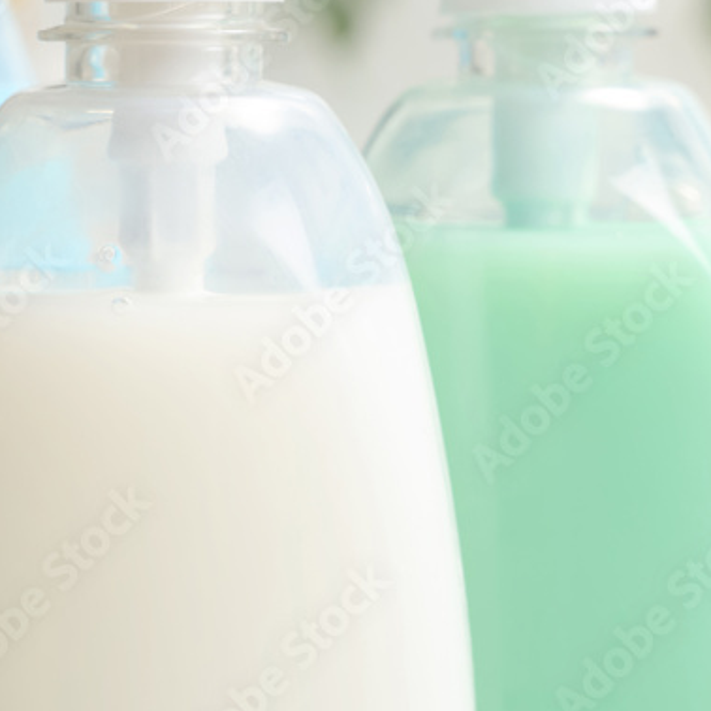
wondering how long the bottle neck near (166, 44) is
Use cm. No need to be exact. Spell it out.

three centimetres

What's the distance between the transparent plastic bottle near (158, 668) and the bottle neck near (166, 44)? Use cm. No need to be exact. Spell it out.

eight centimetres

